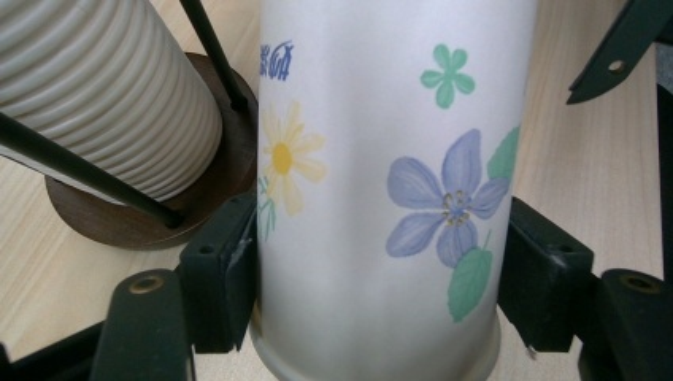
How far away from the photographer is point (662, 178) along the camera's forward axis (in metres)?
0.170

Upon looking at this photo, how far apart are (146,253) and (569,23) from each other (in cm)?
26.4

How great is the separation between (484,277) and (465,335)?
12mm

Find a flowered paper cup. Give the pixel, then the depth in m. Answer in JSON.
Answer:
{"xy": [381, 191], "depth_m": 0.051}

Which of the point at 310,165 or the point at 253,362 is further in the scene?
the point at 253,362

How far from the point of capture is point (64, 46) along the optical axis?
86 millimetres

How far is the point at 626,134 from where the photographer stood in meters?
0.175

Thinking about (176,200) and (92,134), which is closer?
(92,134)

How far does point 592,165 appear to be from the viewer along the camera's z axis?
16.9 cm

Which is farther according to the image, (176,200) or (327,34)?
(176,200)

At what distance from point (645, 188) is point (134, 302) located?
0.213 metres

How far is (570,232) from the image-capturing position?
0.516 feet

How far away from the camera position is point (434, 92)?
0.048 meters

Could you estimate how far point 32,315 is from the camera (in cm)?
15.2

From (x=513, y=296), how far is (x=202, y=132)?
0.436 ft

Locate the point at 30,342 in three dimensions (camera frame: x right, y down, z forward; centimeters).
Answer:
(-13.2, 6.5, 14.8)

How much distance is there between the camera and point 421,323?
2.30 inches

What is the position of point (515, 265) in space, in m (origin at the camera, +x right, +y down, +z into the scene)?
(0.037, 0.016, 0.071)
